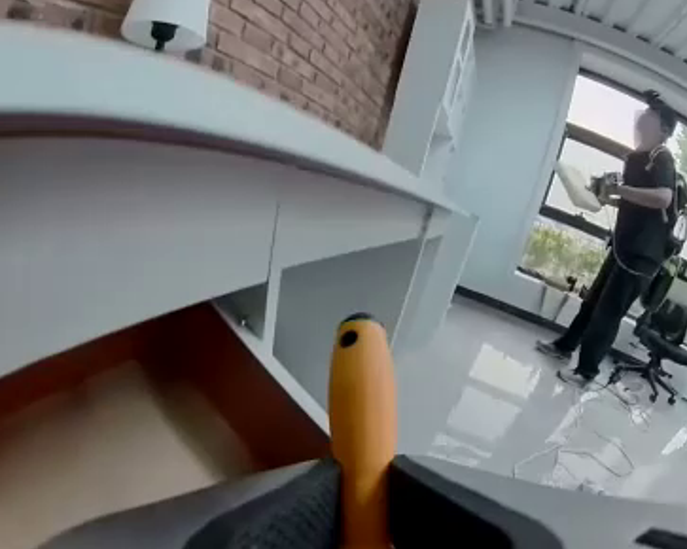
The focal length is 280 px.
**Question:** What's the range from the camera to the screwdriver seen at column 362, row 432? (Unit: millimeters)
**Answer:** 92

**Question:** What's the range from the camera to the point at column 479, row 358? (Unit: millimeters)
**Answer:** 1588

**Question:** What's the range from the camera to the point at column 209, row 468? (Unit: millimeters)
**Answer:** 193

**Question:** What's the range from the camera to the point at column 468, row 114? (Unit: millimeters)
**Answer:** 2385

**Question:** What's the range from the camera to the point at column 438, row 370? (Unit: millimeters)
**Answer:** 1380

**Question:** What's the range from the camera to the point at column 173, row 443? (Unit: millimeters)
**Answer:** 193

